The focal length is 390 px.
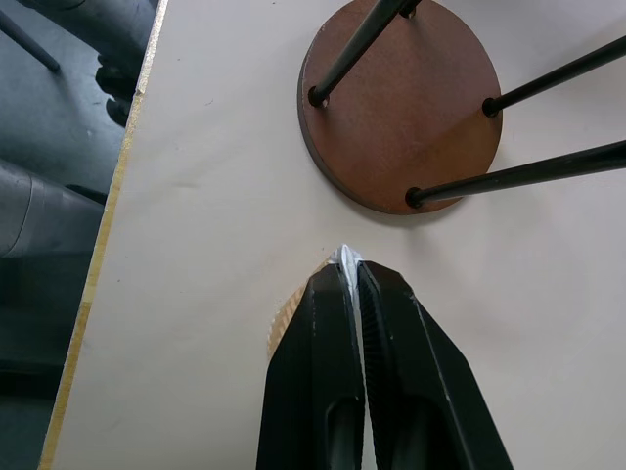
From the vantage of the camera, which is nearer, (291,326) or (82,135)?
(291,326)

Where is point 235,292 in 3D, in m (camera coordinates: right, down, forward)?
(-0.033, 0.025, 0.173)

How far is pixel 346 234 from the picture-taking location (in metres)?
0.19

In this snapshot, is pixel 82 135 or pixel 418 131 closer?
pixel 418 131

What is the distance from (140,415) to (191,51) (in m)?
0.16

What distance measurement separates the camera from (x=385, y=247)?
0.19m

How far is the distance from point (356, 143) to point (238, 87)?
0.194ft

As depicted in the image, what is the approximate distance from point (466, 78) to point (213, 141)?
0.13 m

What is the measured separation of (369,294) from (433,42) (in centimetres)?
15.8

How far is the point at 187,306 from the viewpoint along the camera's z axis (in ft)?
0.55

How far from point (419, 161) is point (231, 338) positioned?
0.397ft

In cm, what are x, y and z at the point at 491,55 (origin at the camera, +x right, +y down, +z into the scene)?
(10.0, -9.9, 20.8)

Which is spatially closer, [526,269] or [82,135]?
[526,269]

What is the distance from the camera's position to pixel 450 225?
200mm

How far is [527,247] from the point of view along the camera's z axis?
0.696ft

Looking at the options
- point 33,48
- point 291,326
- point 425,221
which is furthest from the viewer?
point 33,48

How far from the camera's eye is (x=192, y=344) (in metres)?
0.17

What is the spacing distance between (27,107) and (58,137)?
86 millimetres

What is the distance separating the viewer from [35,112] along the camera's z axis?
840 millimetres

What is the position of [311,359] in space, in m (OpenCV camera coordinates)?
(0.001, 0.021, 0.064)

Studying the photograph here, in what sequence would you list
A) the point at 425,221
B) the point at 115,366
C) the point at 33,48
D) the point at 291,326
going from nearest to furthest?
the point at 291,326 < the point at 115,366 < the point at 425,221 < the point at 33,48

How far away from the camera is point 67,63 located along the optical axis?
0.85 m

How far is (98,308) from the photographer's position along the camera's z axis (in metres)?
0.16
